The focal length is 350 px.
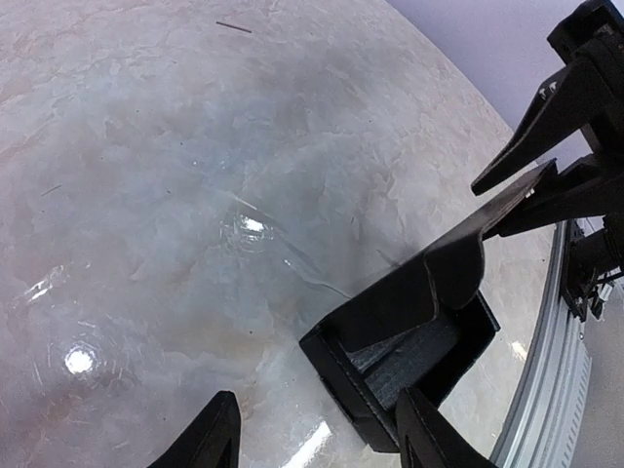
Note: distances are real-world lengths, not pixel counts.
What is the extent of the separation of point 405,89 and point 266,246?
27.9 centimetres

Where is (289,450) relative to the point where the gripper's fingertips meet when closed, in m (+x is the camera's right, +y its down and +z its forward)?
(-0.014, 0.061, 0.060)

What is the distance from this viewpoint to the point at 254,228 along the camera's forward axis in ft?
0.666

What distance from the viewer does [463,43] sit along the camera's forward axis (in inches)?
20.51

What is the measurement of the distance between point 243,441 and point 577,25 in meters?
0.237

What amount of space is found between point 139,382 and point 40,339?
54mm

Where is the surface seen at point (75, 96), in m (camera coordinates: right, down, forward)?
(-0.159, -0.093, 0.179)

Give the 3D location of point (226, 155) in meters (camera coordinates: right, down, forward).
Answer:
(-0.056, -0.051, 0.215)

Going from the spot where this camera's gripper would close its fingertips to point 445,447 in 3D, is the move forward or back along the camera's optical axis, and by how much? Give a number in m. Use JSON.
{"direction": "back", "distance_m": 0.033}

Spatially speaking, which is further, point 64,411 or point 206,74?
point 206,74

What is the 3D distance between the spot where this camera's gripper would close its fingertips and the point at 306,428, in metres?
0.088

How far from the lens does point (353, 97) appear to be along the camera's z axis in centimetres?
31.0

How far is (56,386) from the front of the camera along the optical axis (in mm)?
117

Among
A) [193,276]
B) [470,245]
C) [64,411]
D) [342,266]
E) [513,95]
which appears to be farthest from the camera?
[513,95]

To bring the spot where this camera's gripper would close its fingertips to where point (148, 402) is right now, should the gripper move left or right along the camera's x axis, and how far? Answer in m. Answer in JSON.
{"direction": "left", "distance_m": 0.078}

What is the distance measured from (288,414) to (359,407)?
3.8 cm

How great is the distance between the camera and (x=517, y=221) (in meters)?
0.131

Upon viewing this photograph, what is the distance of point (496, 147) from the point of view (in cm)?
43.1

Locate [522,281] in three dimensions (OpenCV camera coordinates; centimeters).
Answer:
(22.3, 5.0, 32.0)

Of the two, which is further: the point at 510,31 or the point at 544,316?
the point at 510,31

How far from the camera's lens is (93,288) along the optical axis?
5.73 inches

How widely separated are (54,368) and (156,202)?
105 millimetres

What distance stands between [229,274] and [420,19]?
610 mm

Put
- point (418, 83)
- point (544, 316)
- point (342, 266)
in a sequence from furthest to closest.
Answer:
point (418, 83), point (544, 316), point (342, 266)

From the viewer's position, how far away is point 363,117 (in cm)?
30.2

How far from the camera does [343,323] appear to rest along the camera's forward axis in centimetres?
15.5

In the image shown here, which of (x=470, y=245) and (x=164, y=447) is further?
(x=164, y=447)
